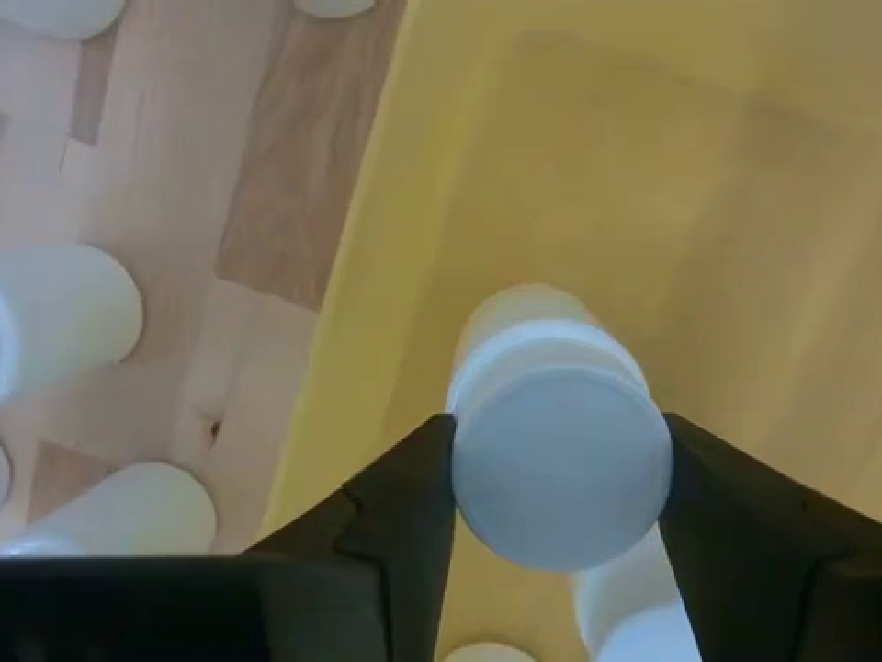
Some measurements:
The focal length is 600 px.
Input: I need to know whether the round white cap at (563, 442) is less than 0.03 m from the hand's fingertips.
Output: yes
